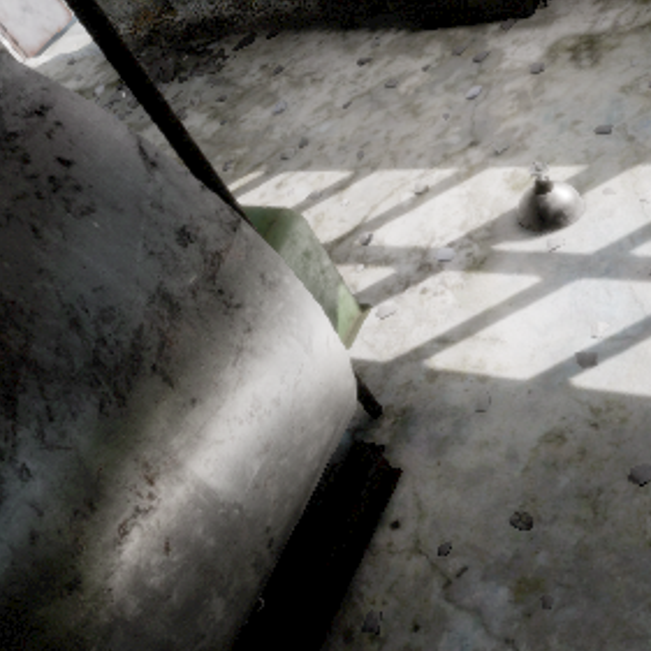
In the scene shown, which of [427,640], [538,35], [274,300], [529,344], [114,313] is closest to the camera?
[114,313]

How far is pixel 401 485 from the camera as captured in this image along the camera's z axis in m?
5.44

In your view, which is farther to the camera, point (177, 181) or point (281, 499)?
point (281, 499)

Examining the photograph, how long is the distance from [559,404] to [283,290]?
2.46 m

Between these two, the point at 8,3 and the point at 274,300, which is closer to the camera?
the point at 274,300

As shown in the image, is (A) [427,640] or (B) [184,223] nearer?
(B) [184,223]

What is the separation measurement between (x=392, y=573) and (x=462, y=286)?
8.87 ft

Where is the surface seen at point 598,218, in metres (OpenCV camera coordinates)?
(2.37, -0.90, 6.33)

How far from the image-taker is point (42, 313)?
3.23m

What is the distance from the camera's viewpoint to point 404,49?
972 centimetres

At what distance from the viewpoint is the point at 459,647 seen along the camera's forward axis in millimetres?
4391

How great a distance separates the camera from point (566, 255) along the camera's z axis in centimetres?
622

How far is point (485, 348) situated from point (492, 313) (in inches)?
14.6

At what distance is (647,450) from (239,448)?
9.11 feet

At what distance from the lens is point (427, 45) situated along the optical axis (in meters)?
9.55

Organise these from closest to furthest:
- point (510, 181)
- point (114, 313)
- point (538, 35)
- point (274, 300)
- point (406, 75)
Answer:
1. point (114, 313)
2. point (274, 300)
3. point (510, 181)
4. point (538, 35)
5. point (406, 75)

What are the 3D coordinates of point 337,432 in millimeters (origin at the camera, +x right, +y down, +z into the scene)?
(86, 680, 4625)

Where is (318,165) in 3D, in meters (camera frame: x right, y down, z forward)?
(-0.01, -1.72, 8.87)

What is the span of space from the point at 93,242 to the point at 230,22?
31.3ft

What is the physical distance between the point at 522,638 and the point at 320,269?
3.44m

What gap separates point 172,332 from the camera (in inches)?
137

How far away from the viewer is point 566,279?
6.05m

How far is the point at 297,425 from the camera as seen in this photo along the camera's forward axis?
405 centimetres
